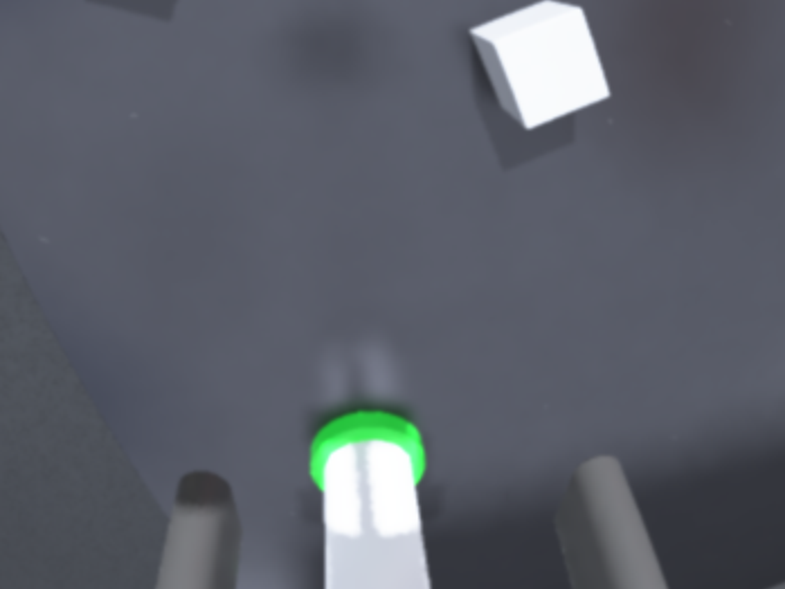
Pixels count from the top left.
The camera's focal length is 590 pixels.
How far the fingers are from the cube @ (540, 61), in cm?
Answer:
23.2
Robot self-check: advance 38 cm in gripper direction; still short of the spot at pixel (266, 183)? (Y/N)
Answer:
N
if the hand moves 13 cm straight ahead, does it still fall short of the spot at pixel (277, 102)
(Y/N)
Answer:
Y
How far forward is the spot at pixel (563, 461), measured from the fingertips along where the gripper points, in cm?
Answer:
25.3
